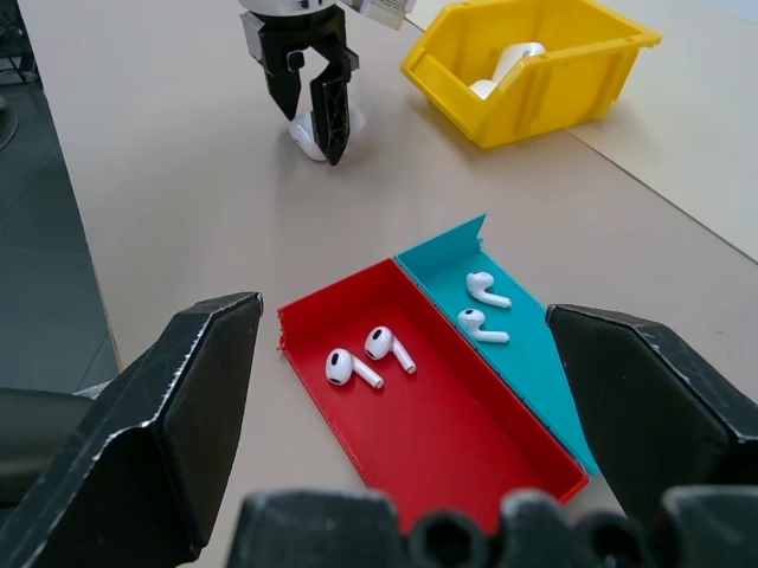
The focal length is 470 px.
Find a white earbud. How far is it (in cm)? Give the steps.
Position in the image: (340, 361)
Endpoints: (325, 365), (371, 369)
Size in the image = √((371 - 325)² + (369 - 365)²) = 46 px
True size ≈ 2.4 cm
Distance from the camera = focal length × true size / size in the image = 470 × 2.4 / 46 = 24.5 cm
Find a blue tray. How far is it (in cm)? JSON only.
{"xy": [438, 263], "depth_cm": 29.3}
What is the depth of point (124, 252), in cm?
30.5
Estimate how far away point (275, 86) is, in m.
0.354
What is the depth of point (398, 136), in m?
0.400
